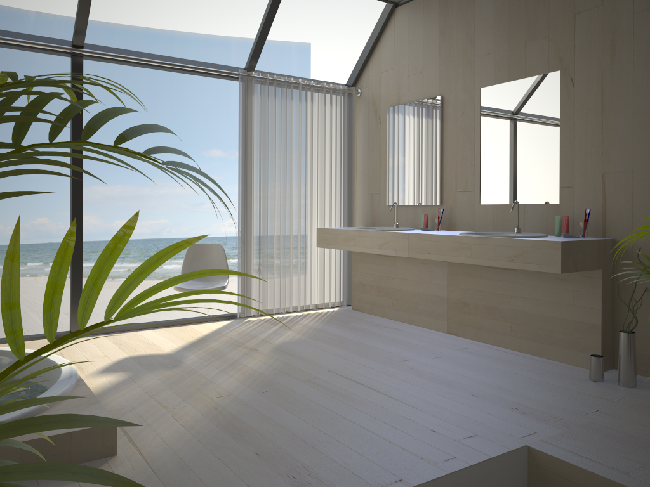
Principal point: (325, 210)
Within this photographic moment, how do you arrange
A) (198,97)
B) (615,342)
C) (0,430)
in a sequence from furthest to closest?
(198,97) > (615,342) > (0,430)

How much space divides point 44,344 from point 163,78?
39.6ft

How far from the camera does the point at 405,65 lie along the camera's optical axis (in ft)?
15.9

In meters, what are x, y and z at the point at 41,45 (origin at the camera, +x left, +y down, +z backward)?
(1.94, -1.12, -3.84)

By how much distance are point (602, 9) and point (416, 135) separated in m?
1.69

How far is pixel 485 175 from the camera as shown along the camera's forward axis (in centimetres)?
413

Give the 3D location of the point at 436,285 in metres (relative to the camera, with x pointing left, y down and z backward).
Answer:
(-0.86, 0.58, -4.35)

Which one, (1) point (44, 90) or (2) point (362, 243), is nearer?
(2) point (362, 243)

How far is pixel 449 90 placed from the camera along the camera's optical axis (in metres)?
4.42

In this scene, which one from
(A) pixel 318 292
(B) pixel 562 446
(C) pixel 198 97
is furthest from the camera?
(C) pixel 198 97

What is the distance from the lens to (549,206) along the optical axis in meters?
3.69

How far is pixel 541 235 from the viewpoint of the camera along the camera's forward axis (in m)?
3.41

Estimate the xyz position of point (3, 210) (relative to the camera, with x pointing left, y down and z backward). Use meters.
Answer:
(7.31, 0.02, -12.78)

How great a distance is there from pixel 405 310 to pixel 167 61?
9.10 feet

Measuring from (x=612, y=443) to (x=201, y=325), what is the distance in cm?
311

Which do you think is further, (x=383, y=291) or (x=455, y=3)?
(x=383, y=291)

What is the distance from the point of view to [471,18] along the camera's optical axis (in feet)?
13.9

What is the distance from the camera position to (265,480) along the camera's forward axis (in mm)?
1943

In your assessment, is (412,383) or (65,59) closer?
(412,383)

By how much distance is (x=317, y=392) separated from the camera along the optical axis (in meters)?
2.89

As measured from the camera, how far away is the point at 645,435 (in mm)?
2352

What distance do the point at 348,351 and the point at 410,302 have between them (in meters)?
1.05

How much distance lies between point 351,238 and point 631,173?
83.0 inches
